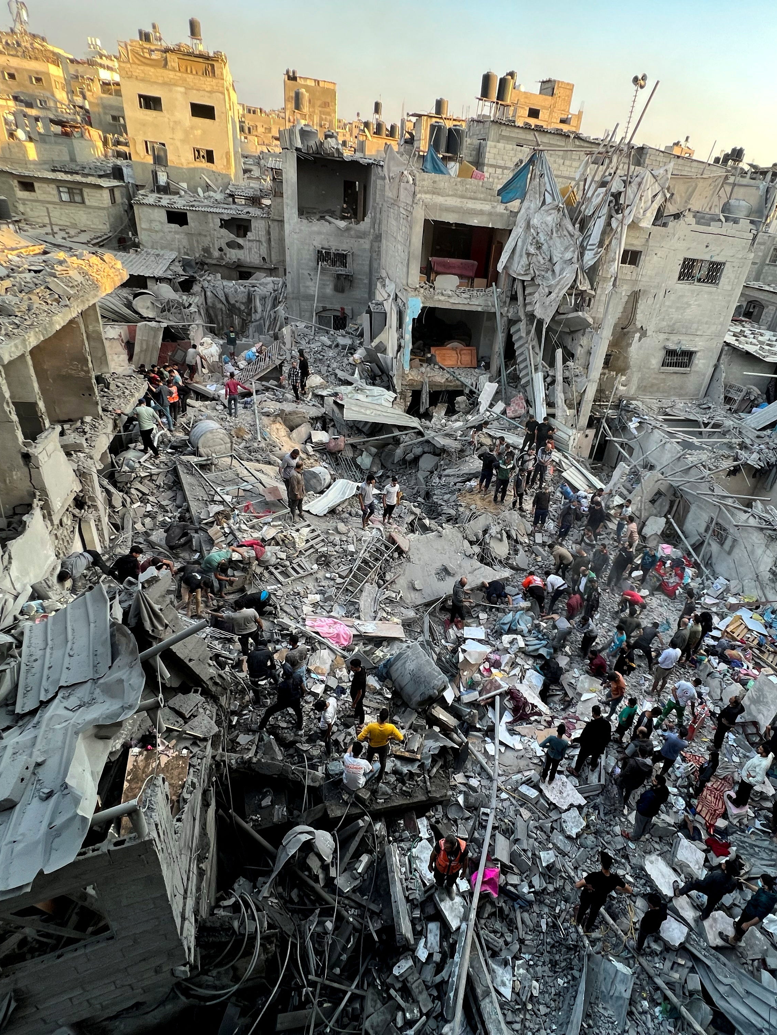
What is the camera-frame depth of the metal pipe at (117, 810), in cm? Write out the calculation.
Opposite edges: (90, 820), (137, 805)
Physical span parallel to the image plane ≈ 33.8 cm
Apparent span = sqrt((137 - 90)^2 + (820 - 805)^2) = 49 px
Focal length ≈ 570 px
Distance = focal length * physical span / apparent span = 570 * 33.8 / 49 = 393.2 cm
